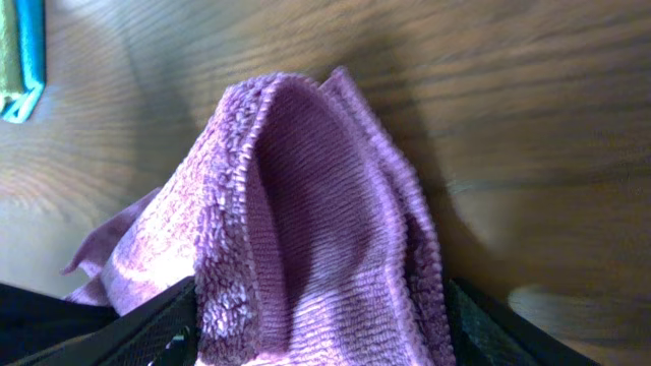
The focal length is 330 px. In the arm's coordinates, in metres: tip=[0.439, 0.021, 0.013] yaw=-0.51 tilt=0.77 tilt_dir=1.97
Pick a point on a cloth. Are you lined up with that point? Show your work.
Cloth: pixel (286, 217)
Where the gripper would land if lowered vertically: (331, 298)
Gap right in the image ≈ -0.018 m
Gap up in the image ≈ 0.023 m
Image right, in the arm's axes = (cos(yaw), sin(yaw)) = (cos(-0.51), sin(-0.51)) = (0.873, -0.488)
Image up, in the arm's axes = (-sin(yaw), cos(yaw)) = (0.488, 0.873)
Move = gap right × image right + gap up × image up = -0.018 × (0.873, -0.488) + 0.023 × (0.488, 0.873) = (-0.004, 0.029) m
Target = tip + move = (0.439, 0.021) + (-0.004, 0.029) = (0.435, 0.050) m
Length of the move = √((-0.004)² + 0.029²) = 0.029 m
Lined up (within 0.02 m)? 0.029 ≥ 0.02, so no
